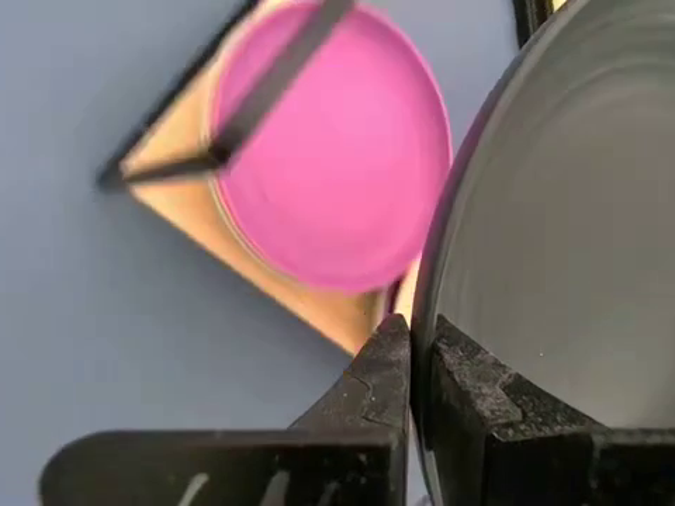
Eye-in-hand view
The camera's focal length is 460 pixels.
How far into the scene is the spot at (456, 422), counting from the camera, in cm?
It's 6.7 cm away.

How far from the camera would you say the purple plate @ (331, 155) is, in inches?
Roughly 13.5 in from the viewpoint.

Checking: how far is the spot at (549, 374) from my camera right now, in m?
I'd say 0.132 m.

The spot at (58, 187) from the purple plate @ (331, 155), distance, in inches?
~7.1 in

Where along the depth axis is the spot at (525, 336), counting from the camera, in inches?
I'd estimate 5.0 in.

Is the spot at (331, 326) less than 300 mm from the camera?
No.

